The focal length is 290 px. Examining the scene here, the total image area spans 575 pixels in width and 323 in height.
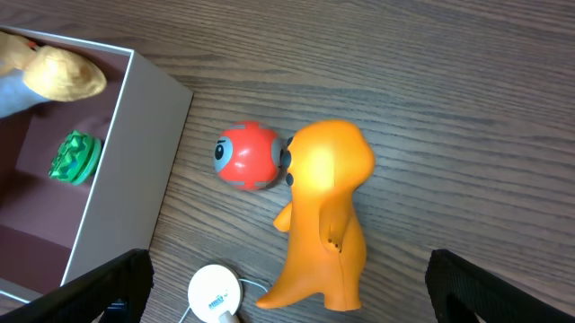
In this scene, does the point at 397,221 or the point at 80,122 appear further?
the point at 80,122

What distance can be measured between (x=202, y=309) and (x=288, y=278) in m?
0.104

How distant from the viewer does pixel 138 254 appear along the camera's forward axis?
89 mm

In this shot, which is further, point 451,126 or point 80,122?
point 80,122

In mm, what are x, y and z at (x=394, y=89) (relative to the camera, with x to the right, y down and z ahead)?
(101, -65, 266)

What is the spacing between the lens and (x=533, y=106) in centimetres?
24.4

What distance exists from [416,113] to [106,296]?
26.0 centimetres

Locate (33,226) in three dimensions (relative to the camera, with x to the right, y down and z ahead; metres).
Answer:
(-0.271, 0.072, 0.311)

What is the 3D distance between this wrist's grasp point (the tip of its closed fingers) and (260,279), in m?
0.188

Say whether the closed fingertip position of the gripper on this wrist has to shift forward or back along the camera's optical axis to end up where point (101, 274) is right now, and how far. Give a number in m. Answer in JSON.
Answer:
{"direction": "back", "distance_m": 0.021}

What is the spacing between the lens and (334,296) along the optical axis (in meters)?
0.200

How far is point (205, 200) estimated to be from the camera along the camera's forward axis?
11.19 inches

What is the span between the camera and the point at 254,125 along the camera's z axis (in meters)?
0.235

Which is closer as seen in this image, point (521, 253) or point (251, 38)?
point (521, 253)

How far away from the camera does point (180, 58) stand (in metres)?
0.309

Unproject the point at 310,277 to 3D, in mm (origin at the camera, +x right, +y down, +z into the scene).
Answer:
(18, 82, 203)

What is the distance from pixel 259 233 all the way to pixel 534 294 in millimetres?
227

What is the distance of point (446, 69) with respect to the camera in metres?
0.261

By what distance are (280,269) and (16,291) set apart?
0.653ft

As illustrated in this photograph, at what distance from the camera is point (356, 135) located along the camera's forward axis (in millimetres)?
217

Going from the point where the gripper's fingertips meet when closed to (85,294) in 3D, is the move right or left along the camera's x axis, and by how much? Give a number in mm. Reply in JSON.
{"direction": "left", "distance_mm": 46}

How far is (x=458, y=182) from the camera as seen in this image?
0.247 meters

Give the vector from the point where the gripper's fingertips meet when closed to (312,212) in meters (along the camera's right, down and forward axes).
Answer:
(0.019, 0.002, 0.111)

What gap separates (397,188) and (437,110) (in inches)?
3.09

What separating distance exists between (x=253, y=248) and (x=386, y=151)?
0.151 m
